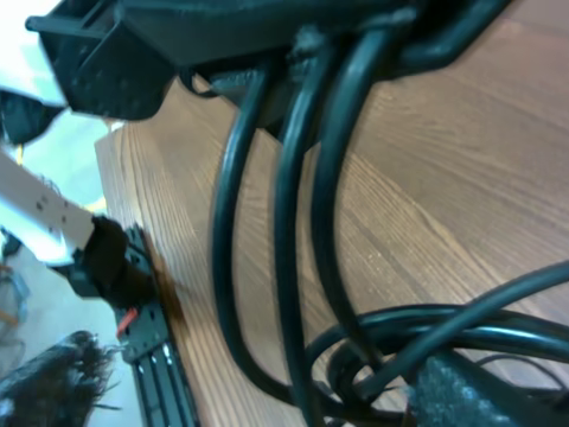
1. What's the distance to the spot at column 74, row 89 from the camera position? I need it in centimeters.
22.3 centimeters
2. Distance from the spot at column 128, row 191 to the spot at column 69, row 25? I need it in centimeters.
60.7 centimeters
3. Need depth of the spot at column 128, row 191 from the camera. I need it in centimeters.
76.7 centimeters
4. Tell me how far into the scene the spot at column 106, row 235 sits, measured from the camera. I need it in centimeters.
45.6 centimeters
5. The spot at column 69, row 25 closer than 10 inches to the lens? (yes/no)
yes
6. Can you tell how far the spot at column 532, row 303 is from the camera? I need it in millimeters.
401 millimeters
